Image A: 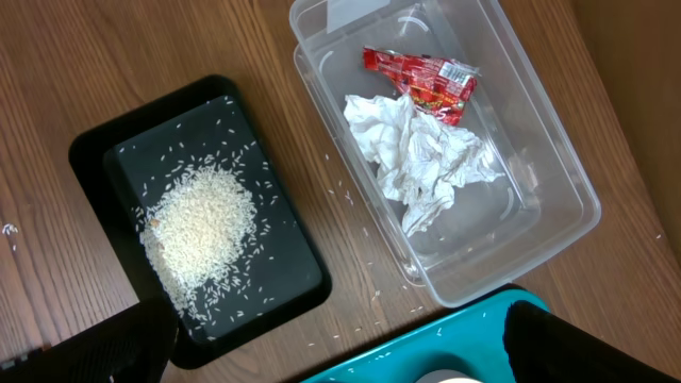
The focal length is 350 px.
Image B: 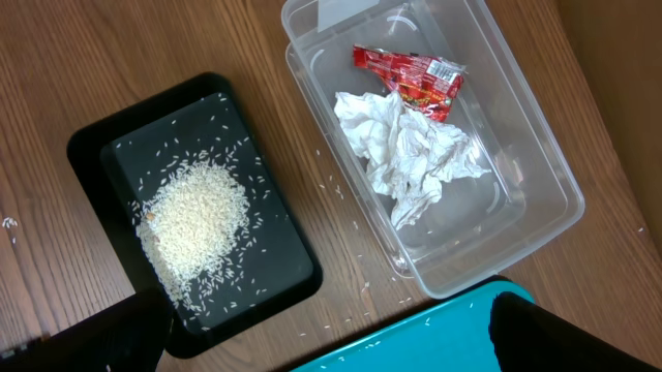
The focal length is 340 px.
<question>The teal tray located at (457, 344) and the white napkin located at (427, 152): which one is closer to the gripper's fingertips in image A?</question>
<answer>white napkin</answer>
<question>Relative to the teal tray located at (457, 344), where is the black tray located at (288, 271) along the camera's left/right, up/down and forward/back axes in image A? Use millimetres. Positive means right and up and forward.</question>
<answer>-204, +92, -14</answer>
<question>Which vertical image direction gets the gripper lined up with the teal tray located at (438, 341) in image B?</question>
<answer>down</answer>
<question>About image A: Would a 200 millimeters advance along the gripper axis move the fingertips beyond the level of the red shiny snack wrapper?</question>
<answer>Nope.</answer>
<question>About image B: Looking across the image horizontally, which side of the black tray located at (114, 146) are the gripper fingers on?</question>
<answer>right</answer>
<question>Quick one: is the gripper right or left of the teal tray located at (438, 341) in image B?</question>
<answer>left</answer>
